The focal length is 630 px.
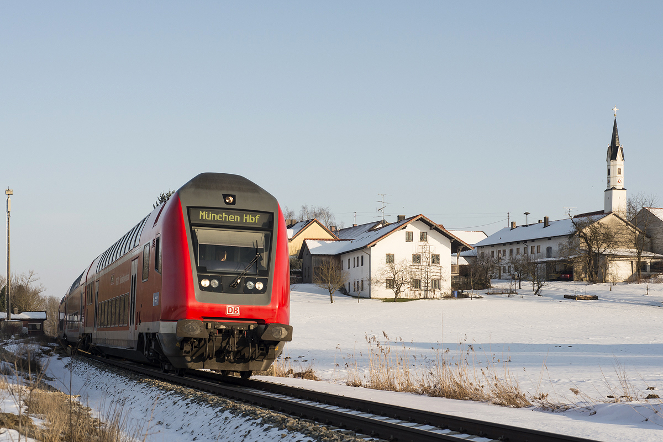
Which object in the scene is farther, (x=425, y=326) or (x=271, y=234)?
(x=425, y=326)

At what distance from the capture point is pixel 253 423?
810 cm

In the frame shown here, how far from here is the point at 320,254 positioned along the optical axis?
79.6 m

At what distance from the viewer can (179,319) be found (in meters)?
11.7

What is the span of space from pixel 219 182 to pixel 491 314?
3958cm

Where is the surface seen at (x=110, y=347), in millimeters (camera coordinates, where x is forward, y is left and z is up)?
(19906, 6947, -3990)

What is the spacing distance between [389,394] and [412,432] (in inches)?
233

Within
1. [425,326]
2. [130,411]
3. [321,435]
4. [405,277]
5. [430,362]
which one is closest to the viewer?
[321,435]

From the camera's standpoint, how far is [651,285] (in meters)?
72.8

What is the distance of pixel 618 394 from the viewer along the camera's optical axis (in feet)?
40.3

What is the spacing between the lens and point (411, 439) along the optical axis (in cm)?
645

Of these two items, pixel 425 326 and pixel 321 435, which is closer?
pixel 321 435

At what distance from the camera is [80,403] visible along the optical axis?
1226 cm

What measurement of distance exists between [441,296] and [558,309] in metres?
18.6

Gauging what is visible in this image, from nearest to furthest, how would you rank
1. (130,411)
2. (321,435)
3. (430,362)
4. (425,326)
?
(321,435) < (130,411) < (430,362) < (425,326)

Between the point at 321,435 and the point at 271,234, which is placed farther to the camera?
the point at 271,234

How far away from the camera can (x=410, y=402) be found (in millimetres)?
10703

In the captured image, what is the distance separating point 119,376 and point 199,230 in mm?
5669

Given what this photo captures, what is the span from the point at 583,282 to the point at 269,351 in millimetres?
74622

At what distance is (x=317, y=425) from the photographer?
7434 mm

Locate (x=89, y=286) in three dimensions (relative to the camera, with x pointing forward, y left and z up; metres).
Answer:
(25.88, 9.86, -2.66)

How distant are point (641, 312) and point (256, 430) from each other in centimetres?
4921

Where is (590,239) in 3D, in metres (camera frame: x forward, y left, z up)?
(79.44, -32.50, -2.28)
